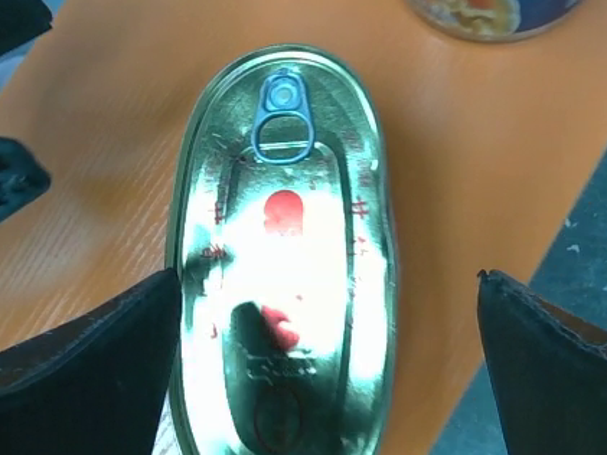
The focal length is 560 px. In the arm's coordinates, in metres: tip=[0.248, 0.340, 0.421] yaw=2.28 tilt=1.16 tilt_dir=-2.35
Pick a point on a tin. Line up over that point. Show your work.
Tin: at (281, 242)
Where the gripper would land: (340, 300)
Gap right in the picture: about -0.018 m
Gap up in the picture: about 0.018 m
Picture right, in the arm's axes = (cos(yaw), sin(yaw)) = (cos(2.28), sin(2.28)) = (-0.651, 0.759)
Picture up, in the arm's axes = (-sin(yaw), cos(yaw)) = (-0.759, -0.651)
Move = gap right * picture right + gap up * picture up = -0.018 * (-0.651, 0.759) + 0.018 * (-0.759, -0.651) = (-0.002, -0.025) m
Goal = tip + move = (0.248, 0.340) + (-0.002, -0.025) = (0.246, 0.315) m
Distance to move = sqrt((-0.002)^2 + (-0.025)^2) = 0.025 m
Lined up before moving (within 0.02 m)? 0.025 >= 0.02, so no
